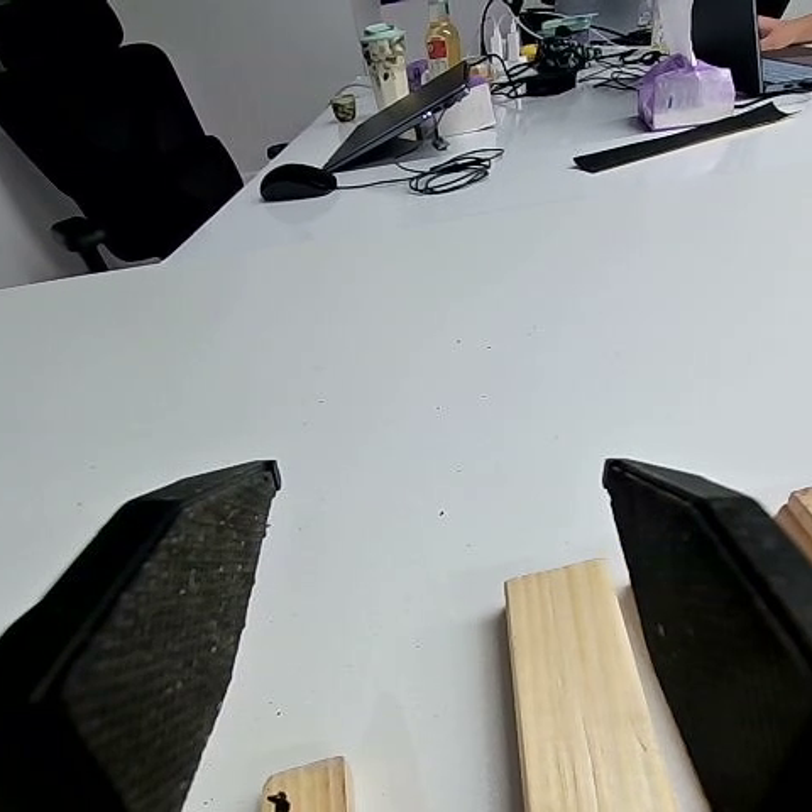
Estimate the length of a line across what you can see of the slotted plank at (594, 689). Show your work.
True span ≈ 3.4 cm
Opposite edges: (514, 698), (640, 685)
Apparent span = √((640 − 514)² + (698 − 685)²) = 127 px
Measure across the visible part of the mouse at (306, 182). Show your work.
True span ≈ 11.3 cm
Opposite edges: (261, 182), (337, 182)
Apparent span = 337 − 261 = 76 px
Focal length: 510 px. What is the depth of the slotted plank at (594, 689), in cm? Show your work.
Depth = focal length × true span / apparent span = 510 × 3.4 / 127 = 13.7 cm
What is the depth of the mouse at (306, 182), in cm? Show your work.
Depth = focal length × true span / apparent span = 510 × 11.3 / 76 = 75.8 cm
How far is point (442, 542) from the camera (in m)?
0.22
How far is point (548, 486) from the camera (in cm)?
23.5
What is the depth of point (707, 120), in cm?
66.3
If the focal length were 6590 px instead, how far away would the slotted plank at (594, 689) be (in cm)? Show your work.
Depth = focal length × true span / apparent span = 6590 × 3.4 / 127 = 176.4 cm
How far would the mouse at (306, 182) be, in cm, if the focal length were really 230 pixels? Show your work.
Depth = focal length × true span / apparent span = 230 × 11.3 / 76 = 34.2 cm
